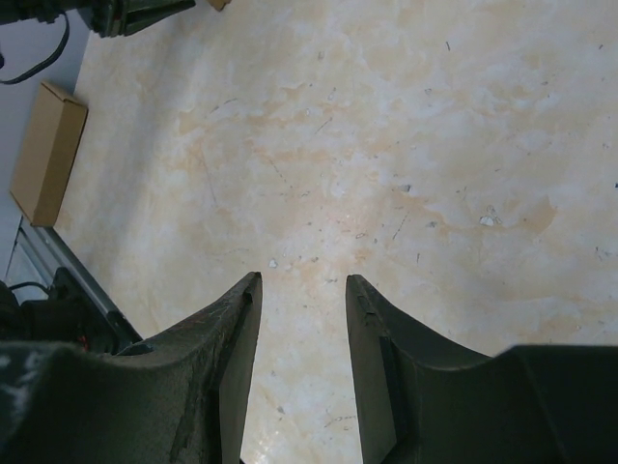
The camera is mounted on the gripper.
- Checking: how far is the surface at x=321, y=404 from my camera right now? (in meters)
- The depth is 0.281 m.
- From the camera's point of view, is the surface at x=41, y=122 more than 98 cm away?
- No
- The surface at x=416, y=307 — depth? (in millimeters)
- About 245 mm.
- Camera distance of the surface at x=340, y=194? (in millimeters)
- Around 287 mm.
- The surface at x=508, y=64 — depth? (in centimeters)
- Roughly 22.5 cm.
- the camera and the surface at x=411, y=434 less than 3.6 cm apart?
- No
